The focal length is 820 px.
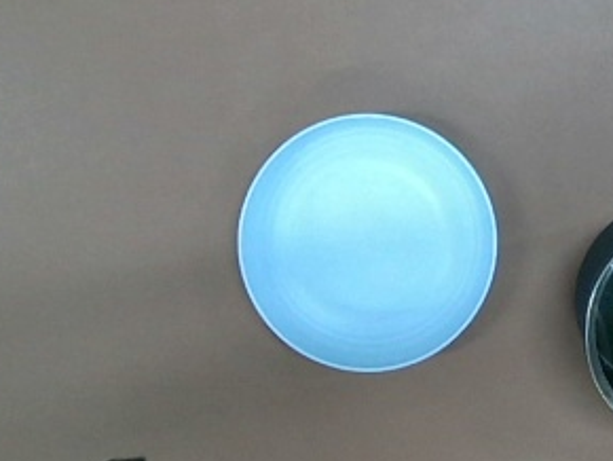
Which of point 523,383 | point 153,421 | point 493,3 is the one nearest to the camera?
point 493,3

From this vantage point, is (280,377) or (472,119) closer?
(472,119)

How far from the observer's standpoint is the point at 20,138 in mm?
692

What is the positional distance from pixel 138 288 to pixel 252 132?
157 mm

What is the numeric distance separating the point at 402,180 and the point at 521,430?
223 mm

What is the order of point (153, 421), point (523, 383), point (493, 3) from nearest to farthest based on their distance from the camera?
point (493, 3) < point (523, 383) < point (153, 421)

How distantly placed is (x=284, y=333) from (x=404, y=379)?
0.105 meters

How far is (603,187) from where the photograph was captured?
61.0cm

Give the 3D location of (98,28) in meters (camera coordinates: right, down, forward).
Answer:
(-0.161, -0.159, 0.666)

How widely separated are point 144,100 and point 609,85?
36.4cm

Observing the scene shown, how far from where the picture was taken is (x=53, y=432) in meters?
0.722

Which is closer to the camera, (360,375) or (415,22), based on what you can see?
(415,22)

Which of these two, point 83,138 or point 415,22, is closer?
point 415,22

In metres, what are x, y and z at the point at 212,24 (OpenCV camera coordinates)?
(-0.072, -0.161, 0.649)

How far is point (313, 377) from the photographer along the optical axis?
677 millimetres

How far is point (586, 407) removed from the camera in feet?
2.099

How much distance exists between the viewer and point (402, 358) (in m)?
0.642

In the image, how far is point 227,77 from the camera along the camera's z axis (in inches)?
25.74

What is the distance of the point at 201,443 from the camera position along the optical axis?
0.701m

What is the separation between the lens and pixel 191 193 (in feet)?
2.212

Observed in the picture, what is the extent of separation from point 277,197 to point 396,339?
0.144 m

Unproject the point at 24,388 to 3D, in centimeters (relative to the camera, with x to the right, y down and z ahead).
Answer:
(-22.5, 12.6, 72.1)

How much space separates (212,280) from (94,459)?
180 mm
